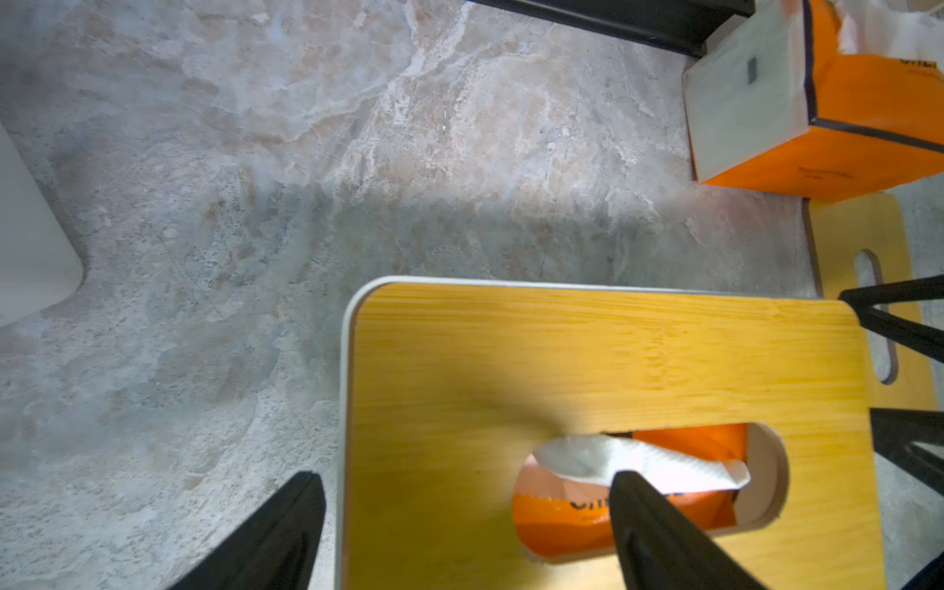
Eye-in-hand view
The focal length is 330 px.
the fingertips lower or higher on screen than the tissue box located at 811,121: Lower
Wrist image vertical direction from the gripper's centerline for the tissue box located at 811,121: Up
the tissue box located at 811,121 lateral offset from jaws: 194 millimetres to the right
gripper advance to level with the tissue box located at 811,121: 146 millimetres
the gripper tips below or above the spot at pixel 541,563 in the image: Above
